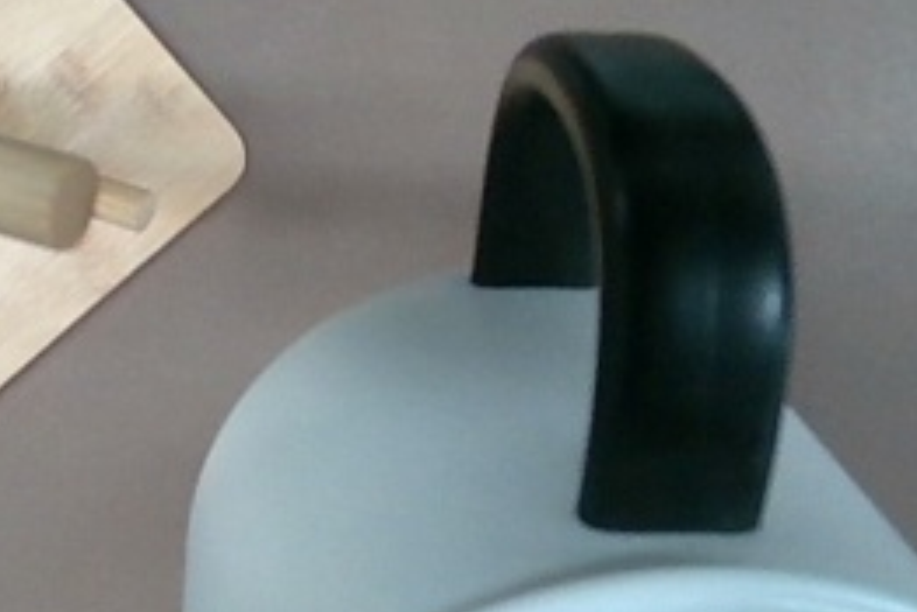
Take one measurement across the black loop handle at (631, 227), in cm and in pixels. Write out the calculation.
Physical size ≈ 4.5 cm
Edges: (631, 36), (631, 529)
Size in pixels = 529 - 36 = 493 px
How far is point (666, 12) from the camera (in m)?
0.464
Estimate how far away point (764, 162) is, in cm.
11.2
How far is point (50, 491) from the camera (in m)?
0.473
